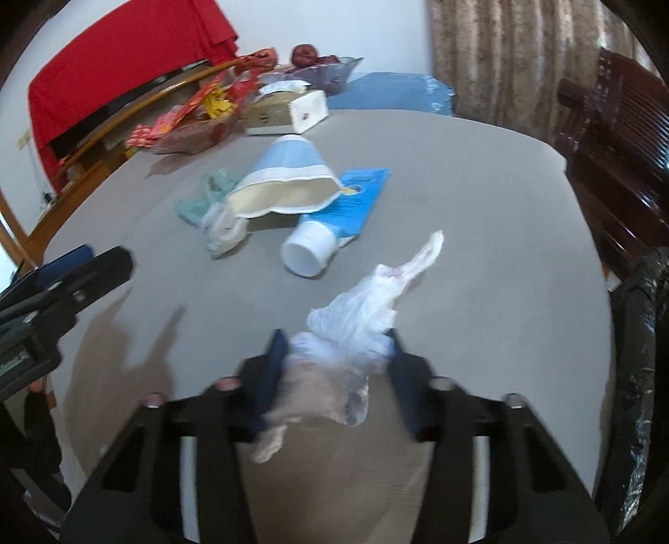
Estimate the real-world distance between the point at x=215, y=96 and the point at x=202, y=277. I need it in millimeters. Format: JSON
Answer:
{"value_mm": 385}
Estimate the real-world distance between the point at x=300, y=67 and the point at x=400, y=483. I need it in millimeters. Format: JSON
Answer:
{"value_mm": 718}
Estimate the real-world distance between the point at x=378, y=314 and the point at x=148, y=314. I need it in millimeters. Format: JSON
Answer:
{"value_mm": 177}
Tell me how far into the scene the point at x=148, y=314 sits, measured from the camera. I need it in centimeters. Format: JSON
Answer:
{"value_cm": 16.4}
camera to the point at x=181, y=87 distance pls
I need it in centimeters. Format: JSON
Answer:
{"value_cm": 78.7}
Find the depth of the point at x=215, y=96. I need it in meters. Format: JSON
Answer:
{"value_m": 0.346}
